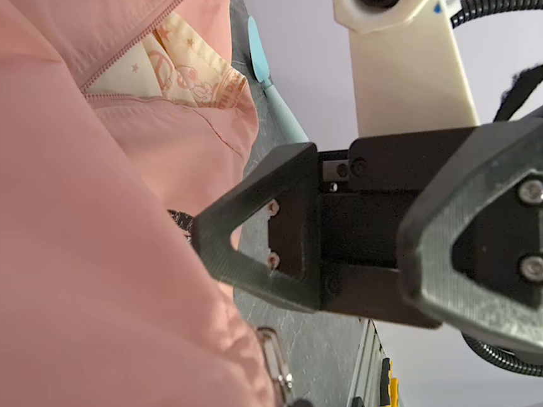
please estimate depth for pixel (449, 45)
Its depth is about 14.1 cm.
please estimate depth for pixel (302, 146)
Its depth is about 16.4 cm.
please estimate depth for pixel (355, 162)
Its depth is about 16.2 cm.
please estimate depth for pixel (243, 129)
Its depth is about 41.3 cm.
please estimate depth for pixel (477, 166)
Its depth is about 9.7 cm.
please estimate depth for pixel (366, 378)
Its depth is about 68.3 cm.
